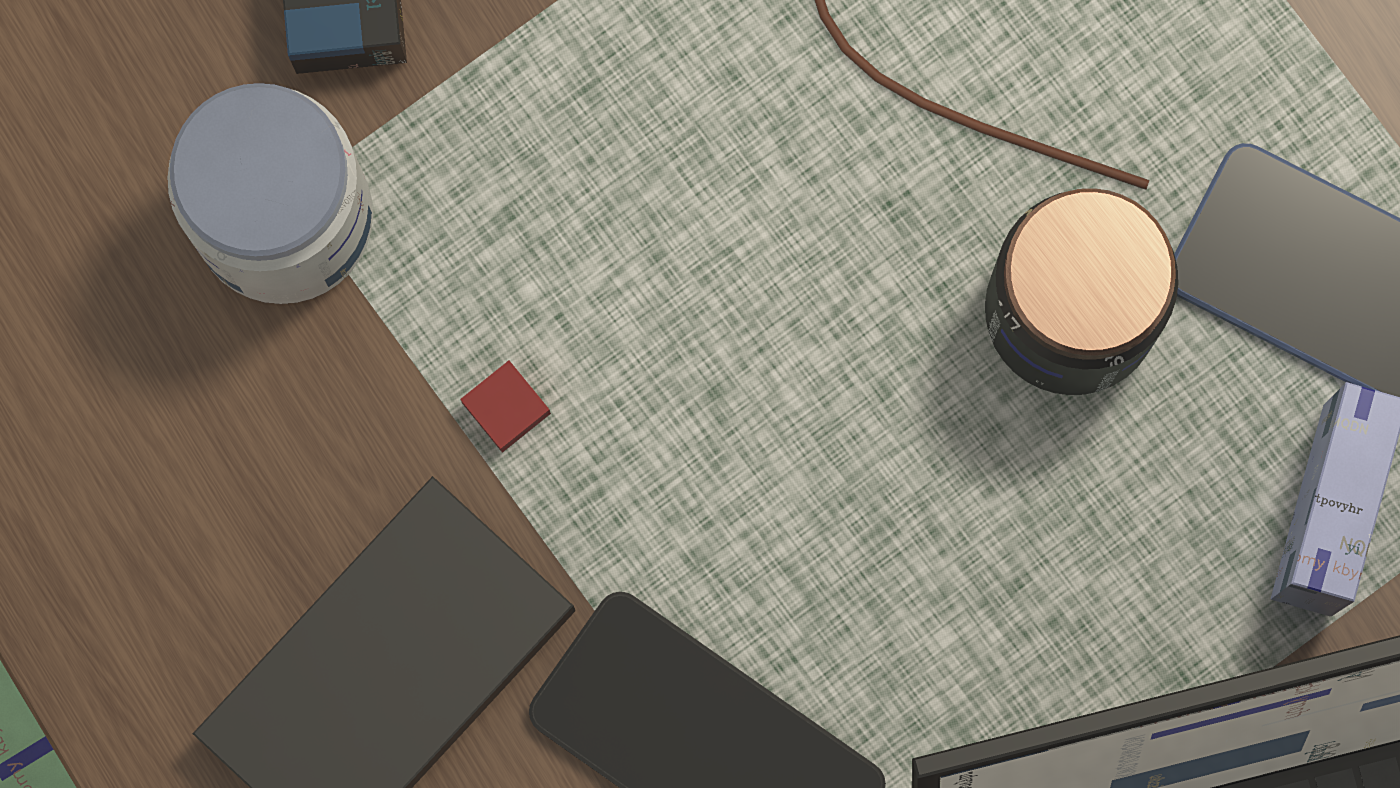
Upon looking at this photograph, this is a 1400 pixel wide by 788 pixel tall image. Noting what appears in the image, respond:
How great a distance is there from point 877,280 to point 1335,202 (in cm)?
19.9

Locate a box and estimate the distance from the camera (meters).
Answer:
(1339,500), 1.786 meters

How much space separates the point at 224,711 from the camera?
71.70 inches

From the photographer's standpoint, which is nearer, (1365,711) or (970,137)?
(1365,711)

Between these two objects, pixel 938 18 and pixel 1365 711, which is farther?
pixel 938 18

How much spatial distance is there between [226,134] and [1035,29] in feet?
1.18

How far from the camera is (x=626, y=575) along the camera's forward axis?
185.5 cm

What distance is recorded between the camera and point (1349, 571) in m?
1.78

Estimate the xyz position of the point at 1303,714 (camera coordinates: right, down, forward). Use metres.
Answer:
(0.237, 0.126, 1.716)

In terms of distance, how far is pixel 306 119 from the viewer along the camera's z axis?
177.2 centimetres

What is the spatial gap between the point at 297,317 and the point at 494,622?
162 mm

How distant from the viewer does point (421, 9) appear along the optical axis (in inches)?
74.42

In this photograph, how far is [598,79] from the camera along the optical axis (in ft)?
6.18

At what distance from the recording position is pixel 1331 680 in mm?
1664

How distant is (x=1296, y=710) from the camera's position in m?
1.71

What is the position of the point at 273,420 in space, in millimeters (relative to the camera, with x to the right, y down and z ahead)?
(-182, 11, 1866)

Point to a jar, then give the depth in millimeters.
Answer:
(1081, 291), 1767 millimeters

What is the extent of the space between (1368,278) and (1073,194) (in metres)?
0.16
